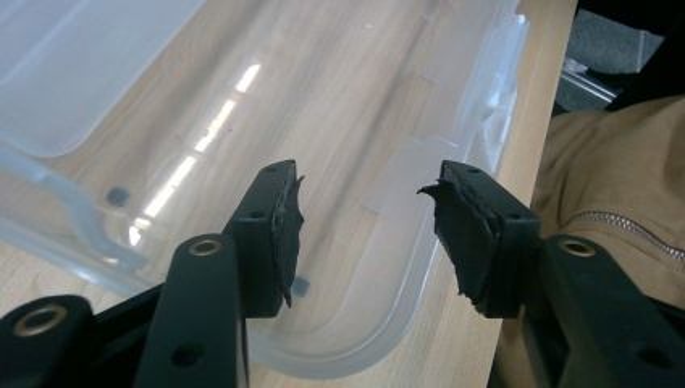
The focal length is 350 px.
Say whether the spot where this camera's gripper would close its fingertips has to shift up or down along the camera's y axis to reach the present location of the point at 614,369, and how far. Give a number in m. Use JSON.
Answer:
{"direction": "down", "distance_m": 0.016}

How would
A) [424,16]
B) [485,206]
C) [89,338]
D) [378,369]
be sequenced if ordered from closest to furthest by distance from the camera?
[89,338] < [485,206] < [378,369] < [424,16]

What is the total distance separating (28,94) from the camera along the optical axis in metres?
0.218

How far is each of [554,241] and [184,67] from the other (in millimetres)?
248

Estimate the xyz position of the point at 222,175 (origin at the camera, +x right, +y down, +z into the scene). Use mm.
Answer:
(-77, -12, 223)

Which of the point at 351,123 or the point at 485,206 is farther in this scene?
the point at 351,123

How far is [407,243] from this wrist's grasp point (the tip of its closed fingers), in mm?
126

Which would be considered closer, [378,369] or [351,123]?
[378,369]

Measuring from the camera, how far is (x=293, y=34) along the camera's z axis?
0.268 metres

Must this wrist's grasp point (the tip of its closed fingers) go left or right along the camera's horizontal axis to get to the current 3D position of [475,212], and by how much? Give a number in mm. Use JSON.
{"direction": "right", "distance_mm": 24}

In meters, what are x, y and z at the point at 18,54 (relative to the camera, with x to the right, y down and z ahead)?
(-0.209, -0.090, 0.225)

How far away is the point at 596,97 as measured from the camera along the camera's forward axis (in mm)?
1211

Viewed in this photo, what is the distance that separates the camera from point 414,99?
10.63 inches

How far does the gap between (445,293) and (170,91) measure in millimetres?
226

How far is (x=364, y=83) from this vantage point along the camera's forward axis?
0.266 meters

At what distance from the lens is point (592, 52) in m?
1.278

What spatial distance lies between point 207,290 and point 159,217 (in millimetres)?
168

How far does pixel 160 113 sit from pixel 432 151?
0.588 feet

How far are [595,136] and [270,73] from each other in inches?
11.03

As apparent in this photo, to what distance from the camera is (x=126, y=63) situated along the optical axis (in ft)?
0.770

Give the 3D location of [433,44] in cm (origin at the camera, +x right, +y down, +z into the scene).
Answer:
(7.6, -12.5, 29.2)

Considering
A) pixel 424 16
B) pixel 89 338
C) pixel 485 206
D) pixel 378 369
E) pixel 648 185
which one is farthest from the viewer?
pixel 424 16

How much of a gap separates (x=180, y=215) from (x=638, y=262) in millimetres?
279

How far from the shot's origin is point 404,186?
0.803 ft

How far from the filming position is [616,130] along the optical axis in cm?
29.9

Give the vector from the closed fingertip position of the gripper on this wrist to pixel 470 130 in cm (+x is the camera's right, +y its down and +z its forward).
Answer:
(4.6, -3.5, 4.0)

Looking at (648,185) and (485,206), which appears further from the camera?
(648,185)
